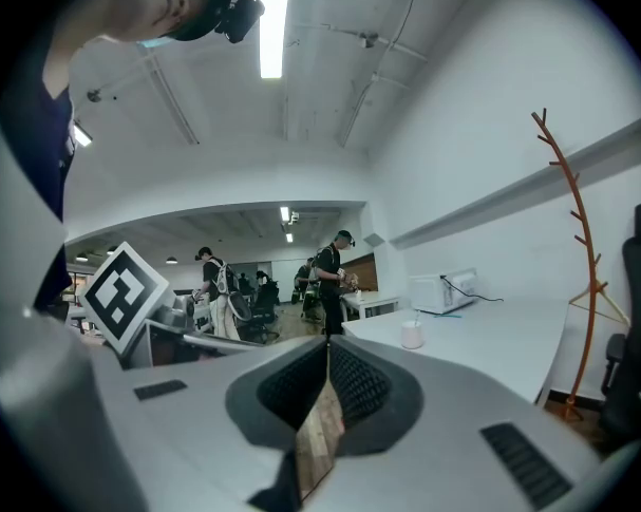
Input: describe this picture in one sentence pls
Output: A fisheye view from a gripper shows a white-walled office with a white table, a wooden coat stand, a black-and-white marker and several people in the background.
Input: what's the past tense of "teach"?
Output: The past tense of "teach" is "taught".
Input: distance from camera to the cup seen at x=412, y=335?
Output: 1.7 feet
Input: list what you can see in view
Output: I can see a white table with a small cup and a white box-like item with a black cable, a branch-like coat stand, black chairs, a black-and-white square marker, ceiling lights and several people.
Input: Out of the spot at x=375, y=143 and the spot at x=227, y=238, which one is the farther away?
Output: the spot at x=227, y=238
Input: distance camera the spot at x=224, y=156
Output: 6.5 feet
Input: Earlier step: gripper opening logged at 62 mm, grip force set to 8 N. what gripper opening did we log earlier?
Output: The gripper opening was logged at 62 mm.
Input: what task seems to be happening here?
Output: It's not certain, but people wearing backpack-like gear seem to be doing hands-on work with handheld equipment at desks in an office.
